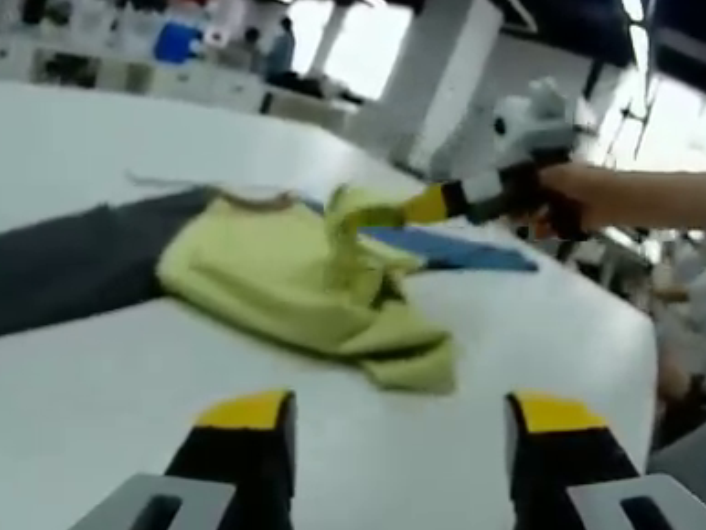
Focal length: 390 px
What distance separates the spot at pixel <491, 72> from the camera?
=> 435.8 cm
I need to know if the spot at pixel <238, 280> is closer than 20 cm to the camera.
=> no
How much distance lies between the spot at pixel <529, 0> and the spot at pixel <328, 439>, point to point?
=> 486.0 cm
